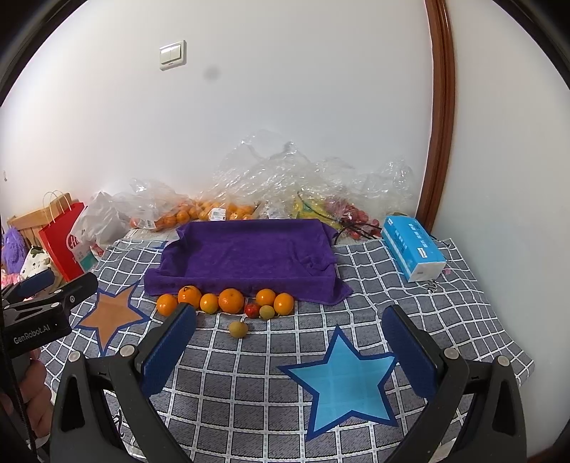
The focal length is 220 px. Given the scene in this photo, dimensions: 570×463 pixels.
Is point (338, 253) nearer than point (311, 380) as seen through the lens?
No

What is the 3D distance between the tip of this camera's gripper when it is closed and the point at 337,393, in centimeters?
19.6

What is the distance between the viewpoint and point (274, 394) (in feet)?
0.75

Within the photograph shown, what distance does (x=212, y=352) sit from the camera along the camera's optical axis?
278 mm

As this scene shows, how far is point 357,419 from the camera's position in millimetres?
196

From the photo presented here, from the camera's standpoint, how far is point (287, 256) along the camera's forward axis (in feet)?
1.52

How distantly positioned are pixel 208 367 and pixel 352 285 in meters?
0.28

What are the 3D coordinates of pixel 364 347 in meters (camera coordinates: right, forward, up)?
(0.112, 0.284, -0.155)

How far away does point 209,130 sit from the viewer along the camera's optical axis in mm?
538

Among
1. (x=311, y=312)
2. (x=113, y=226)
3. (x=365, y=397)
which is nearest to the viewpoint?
(x=365, y=397)

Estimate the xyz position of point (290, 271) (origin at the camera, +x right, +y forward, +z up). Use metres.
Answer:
(0.003, 0.425, -0.057)

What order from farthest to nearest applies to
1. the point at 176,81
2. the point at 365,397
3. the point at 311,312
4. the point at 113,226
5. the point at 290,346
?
the point at 113,226 > the point at 176,81 > the point at 311,312 > the point at 290,346 > the point at 365,397

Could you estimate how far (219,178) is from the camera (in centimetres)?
56.1

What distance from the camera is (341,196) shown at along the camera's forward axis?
52.2cm

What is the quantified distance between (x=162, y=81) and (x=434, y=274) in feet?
2.83

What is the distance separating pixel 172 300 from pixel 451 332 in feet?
1.58

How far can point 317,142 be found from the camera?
0.57 m

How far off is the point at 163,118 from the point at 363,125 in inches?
23.11

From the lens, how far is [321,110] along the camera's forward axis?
1.692ft

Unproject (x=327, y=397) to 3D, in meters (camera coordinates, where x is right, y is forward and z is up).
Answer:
(0.048, 0.225, -0.197)

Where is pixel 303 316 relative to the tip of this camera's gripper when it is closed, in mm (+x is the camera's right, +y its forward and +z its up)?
(21, 198, -78)

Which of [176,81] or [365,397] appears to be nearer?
[365,397]

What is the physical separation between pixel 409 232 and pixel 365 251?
0.11 metres

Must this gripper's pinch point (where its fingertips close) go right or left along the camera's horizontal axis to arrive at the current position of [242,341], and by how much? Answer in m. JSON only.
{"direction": "left", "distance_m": 0.071}

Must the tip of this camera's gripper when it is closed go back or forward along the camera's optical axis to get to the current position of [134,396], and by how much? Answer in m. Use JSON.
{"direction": "back", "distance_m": 0.089}

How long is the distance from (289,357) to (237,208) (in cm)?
42.0

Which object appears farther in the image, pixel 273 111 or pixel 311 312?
pixel 273 111
